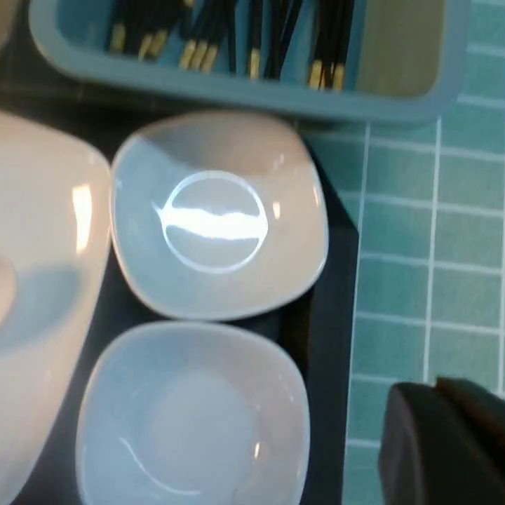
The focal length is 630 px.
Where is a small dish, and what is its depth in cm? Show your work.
Position in the image: (193, 432)
Edge pixels: (80, 413), (308, 413)
Apparent span = 308 - 80 = 228 px
Physical span ≈ 13.0 cm
Distance = focal length × physical span / apparent span = 630 × 13.0 / 228 = 35.9 cm
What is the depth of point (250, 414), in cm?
38.3
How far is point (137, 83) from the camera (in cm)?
32.3
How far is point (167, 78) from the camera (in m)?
0.324
